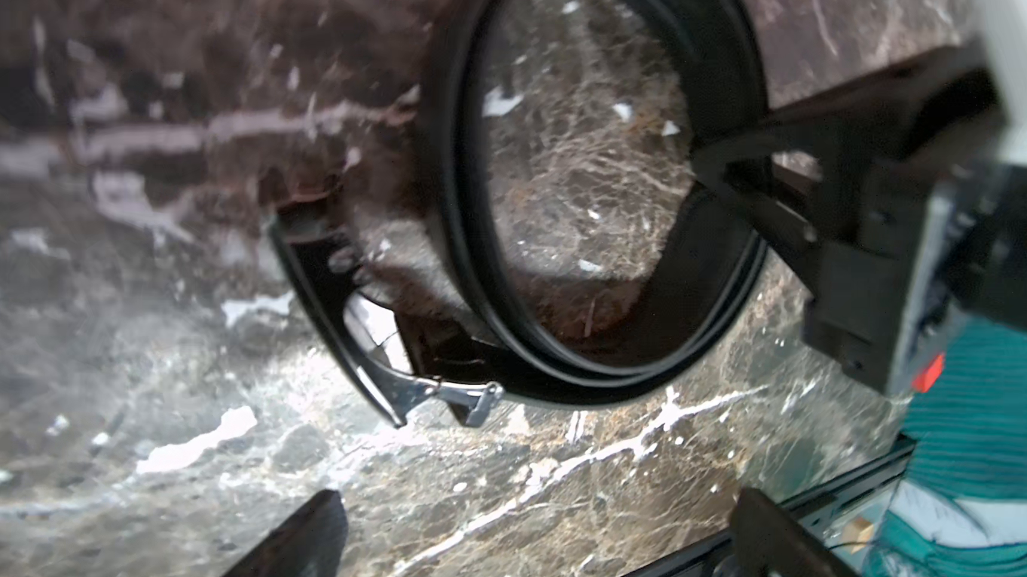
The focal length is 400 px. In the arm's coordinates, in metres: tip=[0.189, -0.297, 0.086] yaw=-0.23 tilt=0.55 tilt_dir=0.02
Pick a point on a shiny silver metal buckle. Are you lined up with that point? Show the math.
Shiny silver metal buckle: pixel (430, 393)
Going straight down, the gripper lands at: (476, 422)
Offset right in the picture ≈ -0.014 m
Offset up in the picture ≈ 0.015 m
Picture right, in the arm's axes = (cos(yaw), sin(yaw)) = (cos(-0.23), sin(-0.23)) = (0.974, -0.228)
Picture up, in the arm's axes = (-sin(yaw), cos(yaw)) = (0.228, 0.974)
Move = offset right * picture right + offset up * picture up = -0.014 * (0.974, -0.228) + 0.015 * (0.228, 0.974) = (-0.010, 0.018) m
Goal = tip + move = (0.189, -0.297) + (-0.010, 0.018) = (0.179, -0.279) m
Length of the move = sqrt((-0.010)^2 + 0.018^2) = 0.021 m
Lined up (within 0.02 m)? 0.021 >= 0.02, so no
